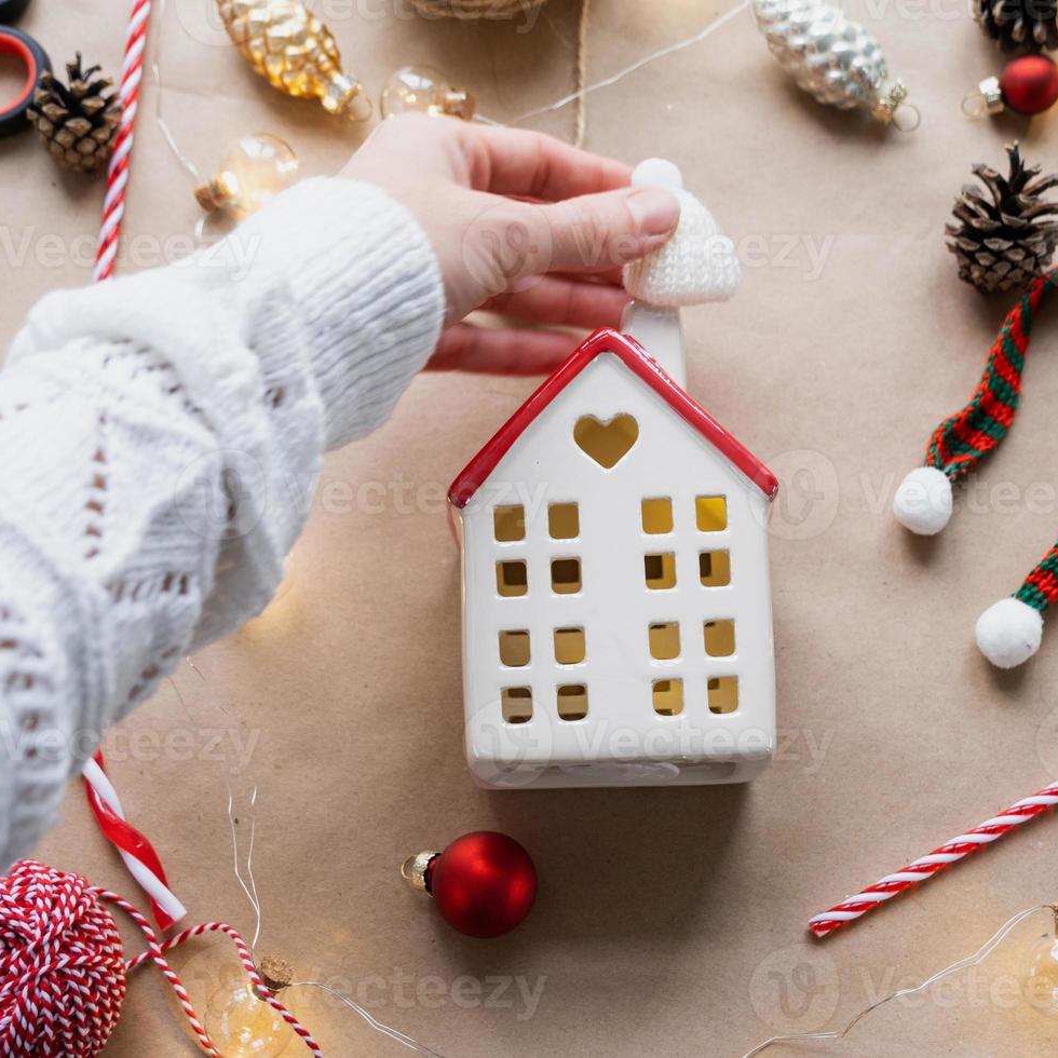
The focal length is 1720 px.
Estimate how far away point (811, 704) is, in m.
0.537
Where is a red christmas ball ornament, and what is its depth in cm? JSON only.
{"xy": [477, 882], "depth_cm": 50.1}
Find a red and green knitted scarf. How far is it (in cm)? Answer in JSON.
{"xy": [1006, 394], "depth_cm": 54.6}
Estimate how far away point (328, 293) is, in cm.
40.9
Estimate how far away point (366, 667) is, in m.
0.540
